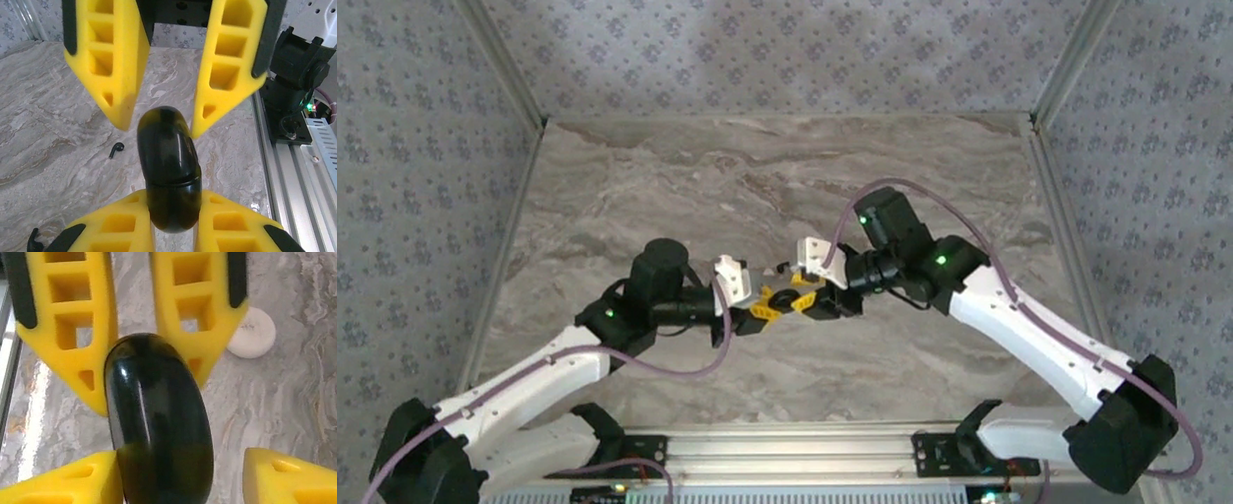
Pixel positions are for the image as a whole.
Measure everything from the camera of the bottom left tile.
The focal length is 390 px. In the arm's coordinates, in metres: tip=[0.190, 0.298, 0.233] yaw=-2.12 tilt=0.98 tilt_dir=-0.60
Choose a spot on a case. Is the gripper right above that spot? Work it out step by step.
Case: pixel (160, 432)
Spot straight below the gripper: (184, 469)
Error right in the picture ≈ -0.006 m
Error up in the picture ≈ 0.004 m
Picture right, in the arm's axes = (cos(yaw), sin(yaw)) = (cos(-2.12), sin(-2.12)) = (-0.522, -0.853)
Picture up, in the arm's axes = (-sin(yaw), cos(yaw)) = (0.853, -0.522)
Move = error right × picture right + error up × picture up = -0.006 × (-0.522, -0.853) + 0.004 × (0.853, -0.522) = (0.007, 0.003) m
Target = tip + move = (0.190, 0.298) + (0.007, 0.003) = (0.197, 0.301) m
Distance to move = √(0.007² + 0.003²) = 0.008 m
Lined up (within 0.02 m)? 0.008 < 0.02, so yes
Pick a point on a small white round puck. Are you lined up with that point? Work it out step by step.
Small white round puck: pixel (252, 335)
Spot straight below the gripper: (184, 469)
Error right in the picture ≈ 0.078 m
Error up in the picture ≈ 0.148 m
Picture right, in the arm's axes = (cos(yaw), sin(yaw)) = (cos(-2.12), sin(-2.12)) = (-0.522, -0.853)
Picture up, in the arm's axes = (-sin(yaw), cos(yaw)) = (0.853, -0.522)
Move = error right × picture right + error up × picture up = 0.078 × (-0.522, -0.853) + 0.148 × (0.853, -0.522) = (0.086, -0.144) m
Target = tip + move = (0.190, 0.298) + (0.086, -0.144) = (0.276, 0.154) m
Distance to move = √(0.086² + (-0.144)²) = 0.168 m
Lined up (within 0.02 m)? 0.168 ≥ 0.02, so no
